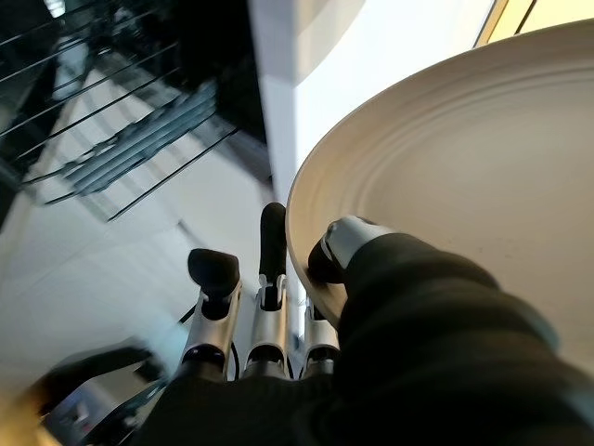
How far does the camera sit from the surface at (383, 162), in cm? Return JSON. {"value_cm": 17}
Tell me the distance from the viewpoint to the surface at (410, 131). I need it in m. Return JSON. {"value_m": 0.17}
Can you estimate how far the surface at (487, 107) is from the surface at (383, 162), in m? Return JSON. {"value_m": 0.07}
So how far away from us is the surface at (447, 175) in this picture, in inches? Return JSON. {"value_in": 7}
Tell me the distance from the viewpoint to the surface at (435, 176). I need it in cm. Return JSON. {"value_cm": 17}
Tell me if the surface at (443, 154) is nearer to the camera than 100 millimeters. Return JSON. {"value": false}
